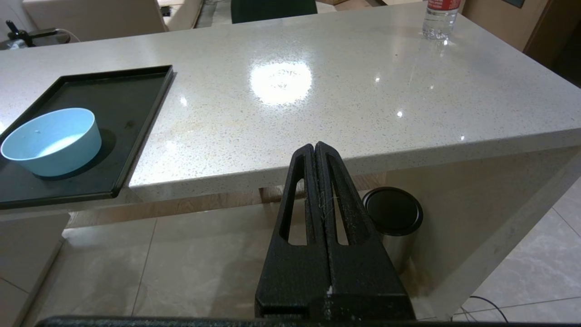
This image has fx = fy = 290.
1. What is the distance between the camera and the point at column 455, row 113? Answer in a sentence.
Relative to the camera, the point at column 455, row 113 sits at a depth of 45.9 centimetres.
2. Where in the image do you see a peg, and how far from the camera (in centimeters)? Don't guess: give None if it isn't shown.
None
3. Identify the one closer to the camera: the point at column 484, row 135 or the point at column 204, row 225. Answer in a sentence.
Out of the point at column 484, row 135 and the point at column 204, row 225, closest to the camera is the point at column 484, row 135.
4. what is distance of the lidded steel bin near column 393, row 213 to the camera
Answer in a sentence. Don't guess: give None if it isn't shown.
From the look of it, the lidded steel bin near column 393, row 213 is 96.3 centimetres from the camera.
